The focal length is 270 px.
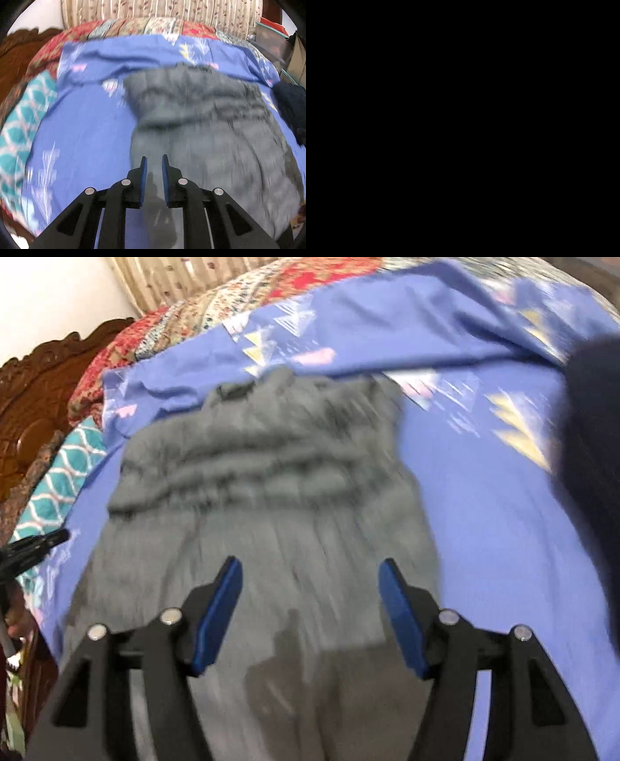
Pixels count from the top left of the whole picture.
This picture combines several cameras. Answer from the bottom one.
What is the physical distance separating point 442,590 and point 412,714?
0.100 meters

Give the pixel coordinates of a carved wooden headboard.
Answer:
[7,423]

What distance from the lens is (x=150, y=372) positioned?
598 millimetres

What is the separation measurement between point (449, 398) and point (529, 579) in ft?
0.861

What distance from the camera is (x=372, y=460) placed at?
249 millimetres

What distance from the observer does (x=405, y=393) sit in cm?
36.0

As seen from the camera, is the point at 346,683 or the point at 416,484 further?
the point at 416,484

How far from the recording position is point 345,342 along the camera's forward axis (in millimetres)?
412

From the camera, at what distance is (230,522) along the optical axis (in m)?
0.285

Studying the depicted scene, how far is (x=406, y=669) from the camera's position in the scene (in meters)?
0.151

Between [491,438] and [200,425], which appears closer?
[491,438]

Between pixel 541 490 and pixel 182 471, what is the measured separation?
1.370 ft

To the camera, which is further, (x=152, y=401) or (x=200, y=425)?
(x=152, y=401)

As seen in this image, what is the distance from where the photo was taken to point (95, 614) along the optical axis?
0.866 ft

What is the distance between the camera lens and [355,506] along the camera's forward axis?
0.243 meters

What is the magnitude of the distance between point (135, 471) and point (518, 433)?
0.550 m

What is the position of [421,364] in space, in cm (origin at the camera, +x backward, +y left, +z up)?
(-37.2, -18.4, 23.4)

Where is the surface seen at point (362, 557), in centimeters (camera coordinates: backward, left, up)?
(-20.7, -4.1, -3.8)
